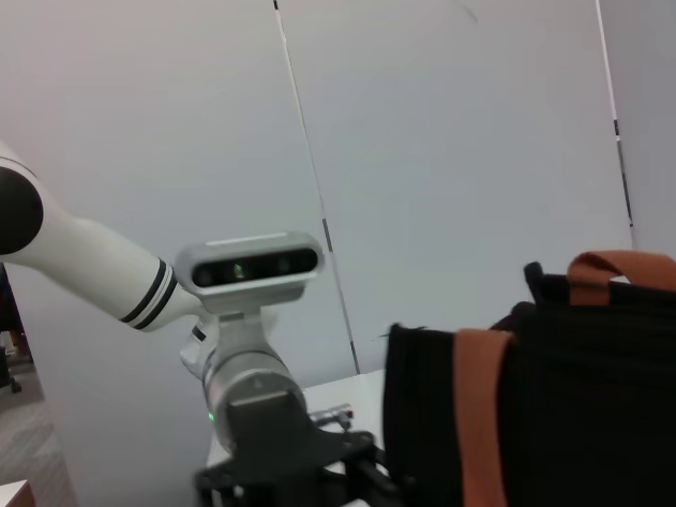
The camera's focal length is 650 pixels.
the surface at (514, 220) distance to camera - 86.2 cm.
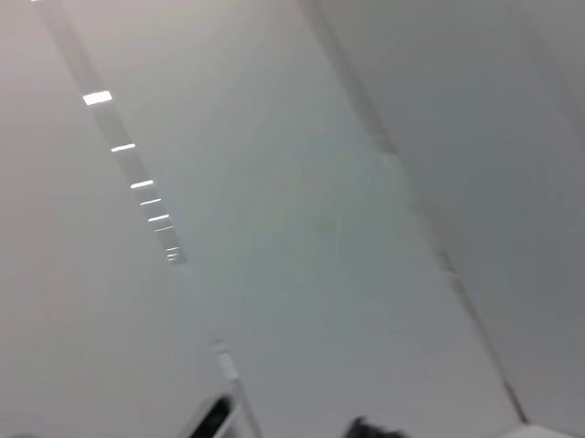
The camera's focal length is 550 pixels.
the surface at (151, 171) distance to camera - 85.8 cm.
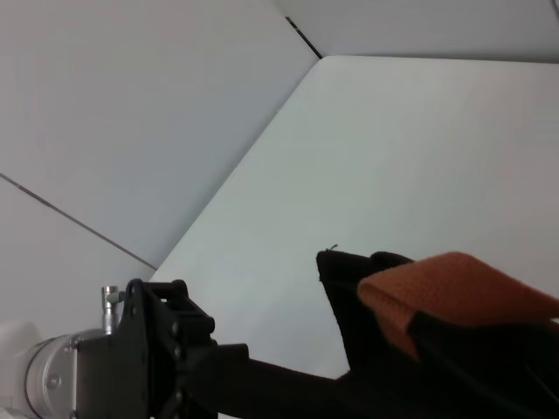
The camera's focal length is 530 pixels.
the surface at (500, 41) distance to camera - 51.3 cm.
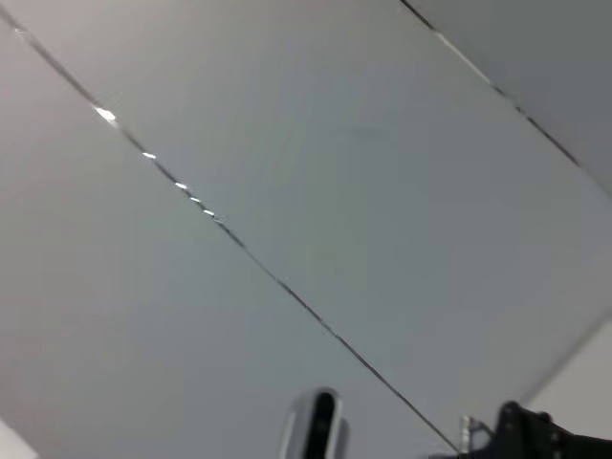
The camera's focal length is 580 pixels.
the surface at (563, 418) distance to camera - 70.1 cm.
